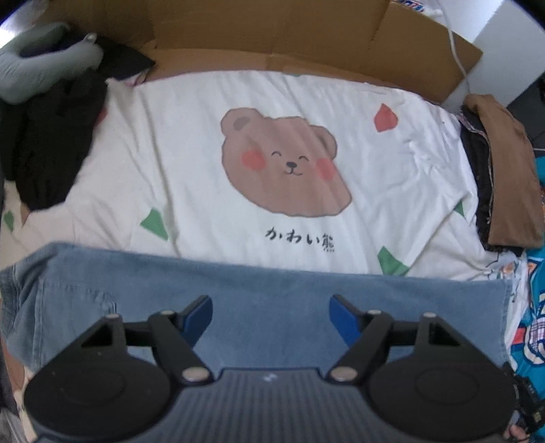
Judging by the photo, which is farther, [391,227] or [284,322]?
[391,227]

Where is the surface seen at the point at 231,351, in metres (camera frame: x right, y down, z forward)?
(-0.050, 0.143, 0.300)

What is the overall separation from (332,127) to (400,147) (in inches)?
5.46

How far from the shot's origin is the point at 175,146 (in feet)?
1.217

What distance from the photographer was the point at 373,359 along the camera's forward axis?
0.069 m

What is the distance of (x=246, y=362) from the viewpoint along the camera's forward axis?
0.298m

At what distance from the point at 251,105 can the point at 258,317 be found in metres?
0.344

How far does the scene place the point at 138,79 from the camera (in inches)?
15.59

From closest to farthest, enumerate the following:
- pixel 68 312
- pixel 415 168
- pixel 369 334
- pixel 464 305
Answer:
pixel 369 334 → pixel 68 312 → pixel 464 305 → pixel 415 168

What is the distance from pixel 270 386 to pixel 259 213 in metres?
0.313

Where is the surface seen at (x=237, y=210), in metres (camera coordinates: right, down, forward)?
(-0.047, -0.041, 0.358)

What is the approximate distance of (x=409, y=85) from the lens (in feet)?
1.590

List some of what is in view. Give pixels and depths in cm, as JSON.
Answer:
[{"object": "bear-print sheet", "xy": [191, 143], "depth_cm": 37.5}]

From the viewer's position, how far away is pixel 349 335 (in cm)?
11.1

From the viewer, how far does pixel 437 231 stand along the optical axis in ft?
1.250

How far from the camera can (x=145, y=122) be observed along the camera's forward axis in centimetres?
36.8

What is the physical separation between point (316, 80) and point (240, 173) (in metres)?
0.272

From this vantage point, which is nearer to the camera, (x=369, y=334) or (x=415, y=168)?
(x=369, y=334)
